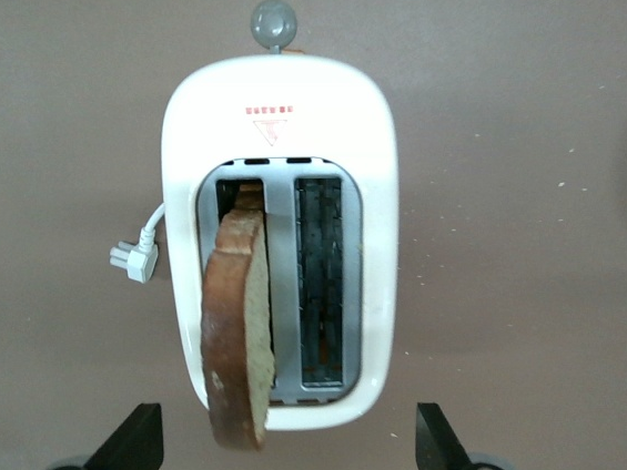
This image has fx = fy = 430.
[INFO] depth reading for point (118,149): 37.7 centimetres.
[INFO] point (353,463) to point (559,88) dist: 42.4 centimetres.
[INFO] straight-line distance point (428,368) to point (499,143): 22.8 centimetres.
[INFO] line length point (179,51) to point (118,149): 9.9 centimetres.
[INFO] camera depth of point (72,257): 40.3 centimetres.
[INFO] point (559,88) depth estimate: 36.4 centimetres.
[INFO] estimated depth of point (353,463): 46.4 centimetres.
